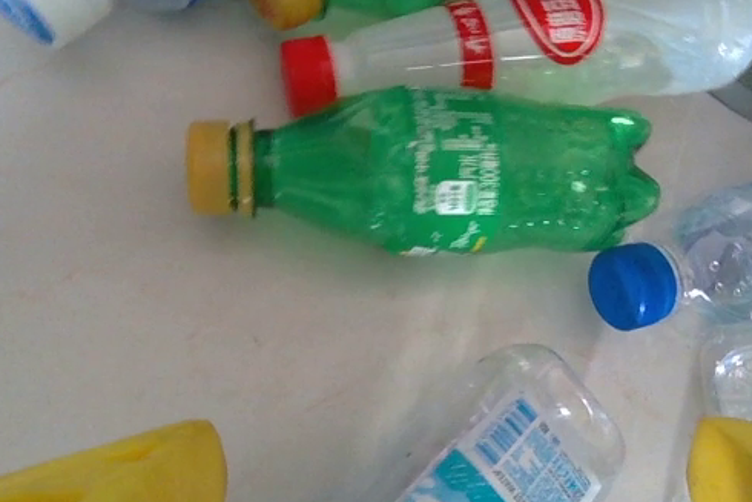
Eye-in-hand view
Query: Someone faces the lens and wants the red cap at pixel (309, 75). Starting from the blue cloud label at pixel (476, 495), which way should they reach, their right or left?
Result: Right.
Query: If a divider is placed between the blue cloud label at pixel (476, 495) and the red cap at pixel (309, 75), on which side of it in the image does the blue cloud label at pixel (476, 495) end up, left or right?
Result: Right.
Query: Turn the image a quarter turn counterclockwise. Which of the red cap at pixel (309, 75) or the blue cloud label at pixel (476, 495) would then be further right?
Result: The blue cloud label.
